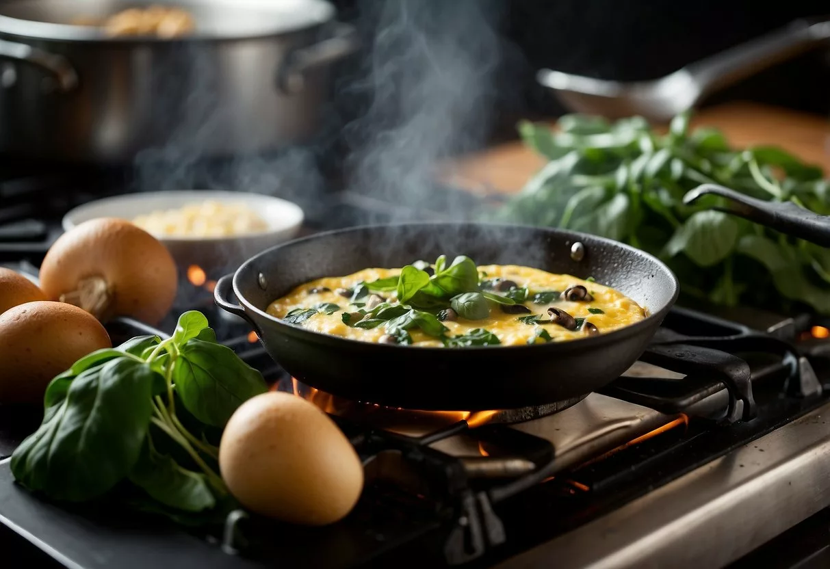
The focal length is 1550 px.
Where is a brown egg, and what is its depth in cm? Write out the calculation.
Location: (289, 461)
Opposite edges: (230, 420), (354, 506)
Apparent size = √((354 − 230)² + (506 − 420)²) = 151 px
True size ≈ 5.8 cm
Distance from the camera = focal length × true size / apparent size = 1550 × 5.8 / 151 = 59.5 cm
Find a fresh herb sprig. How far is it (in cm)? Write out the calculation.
Location: (141, 423)
Opposite edges: (19, 480), (253, 368)
Apparent size = √((253 − 19)² + (480 − 368)²) = 259 px
True size ≈ 10.4 cm
Distance from the camera = focal length × true size / apparent size = 1550 × 10.4 / 259 = 62.2 cm
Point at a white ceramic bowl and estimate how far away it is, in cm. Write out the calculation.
Location: (201, 246)
Opposite edges: (70, 211), (295, 233)
Apparent size = √((295 − 70)² + (233 − 211)²) = 226 px
True size ≈ 13.8 cm
Distance from the camera = focal length × true size / apparent size = 1550 × 13.8 / 226 = 94.6 cm
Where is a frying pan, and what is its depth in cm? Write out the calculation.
Location: (451, 366)
Opposite edges: (218, 303), (659, 319)
Apparent size = √((659 − 218)² + (319 − 303)²) = 441 px
True size ≈ 18.6 cm
Distance from the camera = focal length × true size / apparent size = 1550 × 18.6 / 441 = 65.4 cm
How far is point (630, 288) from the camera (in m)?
0.768
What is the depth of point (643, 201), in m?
0.940
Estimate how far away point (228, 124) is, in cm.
107.9
